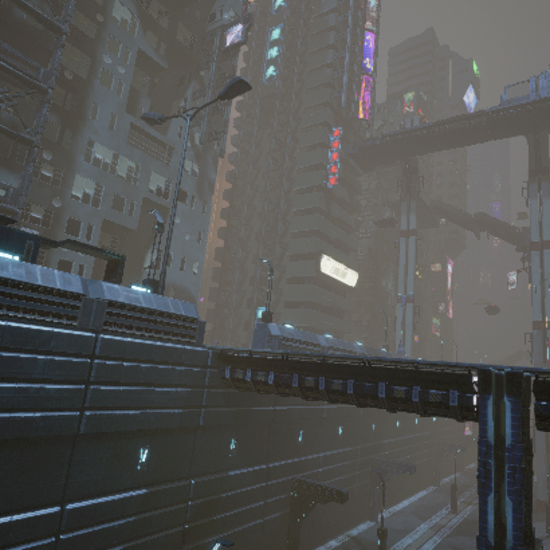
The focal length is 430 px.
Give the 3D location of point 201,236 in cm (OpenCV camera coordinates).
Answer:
(-683, -360, 4100)

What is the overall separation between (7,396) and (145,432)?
5.97m

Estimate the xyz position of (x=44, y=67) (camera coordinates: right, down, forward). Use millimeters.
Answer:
(-15532, -14049, 29831)

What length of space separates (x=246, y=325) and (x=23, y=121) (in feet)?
117

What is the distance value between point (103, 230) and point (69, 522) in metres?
23.5

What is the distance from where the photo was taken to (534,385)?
44.0 ft

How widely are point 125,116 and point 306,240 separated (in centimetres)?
2592

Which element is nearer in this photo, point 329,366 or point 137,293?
point 329,366

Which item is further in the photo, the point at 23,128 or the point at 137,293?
the point at 23,128

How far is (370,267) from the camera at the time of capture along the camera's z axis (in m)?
72.1

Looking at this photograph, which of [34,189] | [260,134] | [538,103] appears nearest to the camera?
[34,189]

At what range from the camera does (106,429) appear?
16717mm

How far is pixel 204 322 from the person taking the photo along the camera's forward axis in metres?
21.5

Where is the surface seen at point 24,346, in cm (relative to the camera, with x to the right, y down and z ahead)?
(-820, 237, 1453)

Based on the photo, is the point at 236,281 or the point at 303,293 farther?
the point at 236,281

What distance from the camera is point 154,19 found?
123 feet

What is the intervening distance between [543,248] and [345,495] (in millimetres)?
37692

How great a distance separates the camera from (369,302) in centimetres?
6950

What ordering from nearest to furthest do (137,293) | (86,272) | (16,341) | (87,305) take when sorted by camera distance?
(16,341), (87,305), (137,293), (86,272)

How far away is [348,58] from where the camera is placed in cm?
5691

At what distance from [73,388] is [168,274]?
72.9 feet

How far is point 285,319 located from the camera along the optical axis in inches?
2068

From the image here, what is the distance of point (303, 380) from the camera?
1869 centimetres
